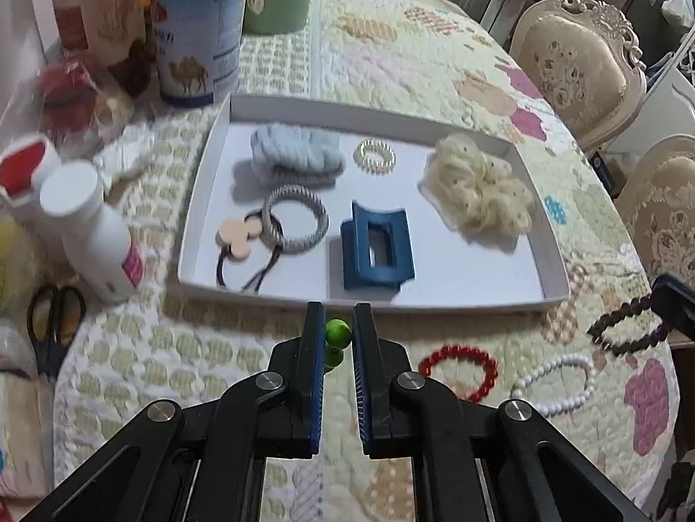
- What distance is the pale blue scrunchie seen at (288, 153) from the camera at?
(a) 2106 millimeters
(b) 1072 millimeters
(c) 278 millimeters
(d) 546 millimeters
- (c)
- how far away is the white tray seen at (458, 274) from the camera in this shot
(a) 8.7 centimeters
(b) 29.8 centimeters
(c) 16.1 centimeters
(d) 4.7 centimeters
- (b)
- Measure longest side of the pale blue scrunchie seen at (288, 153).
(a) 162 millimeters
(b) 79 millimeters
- (b)
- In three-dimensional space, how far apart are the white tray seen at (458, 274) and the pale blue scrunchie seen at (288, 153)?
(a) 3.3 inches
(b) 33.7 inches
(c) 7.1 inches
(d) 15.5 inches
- (c)
